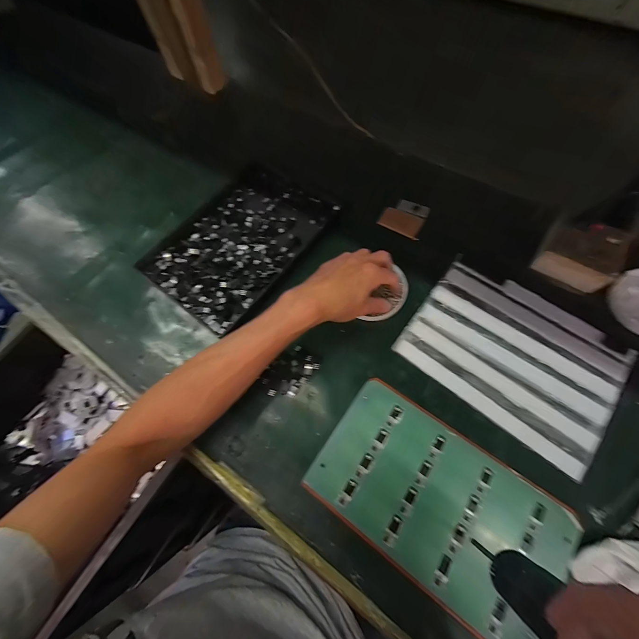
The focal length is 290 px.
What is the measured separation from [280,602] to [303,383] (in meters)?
0.271

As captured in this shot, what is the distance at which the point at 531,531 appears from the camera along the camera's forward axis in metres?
0.287

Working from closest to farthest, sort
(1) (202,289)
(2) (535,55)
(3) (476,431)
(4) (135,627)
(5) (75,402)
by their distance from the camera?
(4) (135,627)
(3) (476,431)
(1) (202,289)
(5) (75,402)
(2) (535,55)

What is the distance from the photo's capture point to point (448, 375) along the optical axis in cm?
37.3

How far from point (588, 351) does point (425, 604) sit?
1.185 feet

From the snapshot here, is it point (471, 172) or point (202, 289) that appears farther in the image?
point (471, 172)

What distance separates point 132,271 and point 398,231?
43.8 centimetres

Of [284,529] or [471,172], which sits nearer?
[284,529]

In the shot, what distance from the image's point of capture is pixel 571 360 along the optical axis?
38.0cm

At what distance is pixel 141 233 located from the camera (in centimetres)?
50.0

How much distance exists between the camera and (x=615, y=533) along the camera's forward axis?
301 millimetres

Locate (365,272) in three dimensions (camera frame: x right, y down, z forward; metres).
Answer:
(0.054, -0.054, 0.332)

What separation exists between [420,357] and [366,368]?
0.241ft

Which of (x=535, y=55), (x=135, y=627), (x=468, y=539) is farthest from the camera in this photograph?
(x=535, y=55)

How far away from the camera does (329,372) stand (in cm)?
38.6

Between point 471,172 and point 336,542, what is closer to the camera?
point 336,542

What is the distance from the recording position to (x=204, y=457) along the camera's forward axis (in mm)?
353

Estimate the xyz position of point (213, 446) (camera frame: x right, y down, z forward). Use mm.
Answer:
(-130, 157, 356)

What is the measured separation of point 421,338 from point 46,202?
72.6 centimetres

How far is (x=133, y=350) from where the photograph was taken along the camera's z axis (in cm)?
42.1

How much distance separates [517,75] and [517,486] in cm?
245.2

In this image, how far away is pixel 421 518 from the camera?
0.984ft

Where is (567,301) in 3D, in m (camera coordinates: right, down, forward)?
(0.367, -0.026, 0.424)
